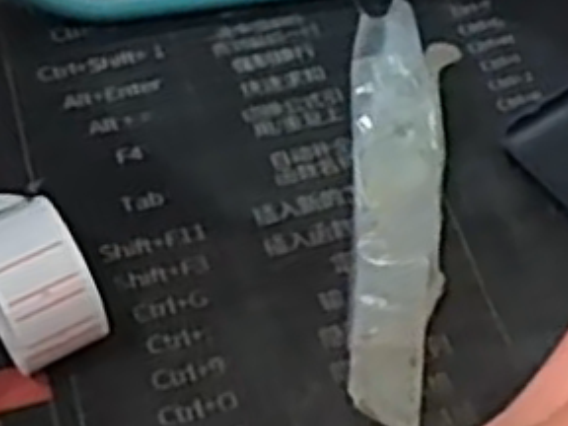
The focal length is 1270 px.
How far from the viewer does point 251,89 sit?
0.369 m

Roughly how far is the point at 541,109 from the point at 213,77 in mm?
95

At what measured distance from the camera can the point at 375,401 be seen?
30.9cm

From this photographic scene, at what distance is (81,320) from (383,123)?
0.339 ft

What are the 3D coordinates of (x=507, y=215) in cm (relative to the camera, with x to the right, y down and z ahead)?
(6.1, 0.1, 34.0)

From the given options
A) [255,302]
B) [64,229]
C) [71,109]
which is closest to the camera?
[64,229]

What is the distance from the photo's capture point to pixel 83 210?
34.5 cm

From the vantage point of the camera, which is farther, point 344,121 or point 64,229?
point 344,121

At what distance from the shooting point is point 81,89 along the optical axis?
14.60 inches

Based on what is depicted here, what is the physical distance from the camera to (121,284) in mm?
330

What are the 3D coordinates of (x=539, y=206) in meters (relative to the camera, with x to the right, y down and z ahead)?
(0.069, -0.002, 0.342)

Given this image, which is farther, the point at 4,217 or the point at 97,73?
the point at 97,73

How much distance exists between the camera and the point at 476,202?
0.341m

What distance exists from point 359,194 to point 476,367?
0.057 meters

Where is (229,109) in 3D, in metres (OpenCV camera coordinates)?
(-0.015, -0.030, 0.365)

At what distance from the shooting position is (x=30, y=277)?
290 mm

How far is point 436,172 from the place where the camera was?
13.34 inches

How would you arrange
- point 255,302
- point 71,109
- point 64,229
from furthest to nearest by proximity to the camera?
point 71,109 → point 255,302 → point 64,229

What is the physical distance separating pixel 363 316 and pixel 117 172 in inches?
3.24

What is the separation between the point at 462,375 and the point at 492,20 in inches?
4.81

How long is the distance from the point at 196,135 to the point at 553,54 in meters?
0.109

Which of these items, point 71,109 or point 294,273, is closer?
point 294,273

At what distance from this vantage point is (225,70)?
37.3cm
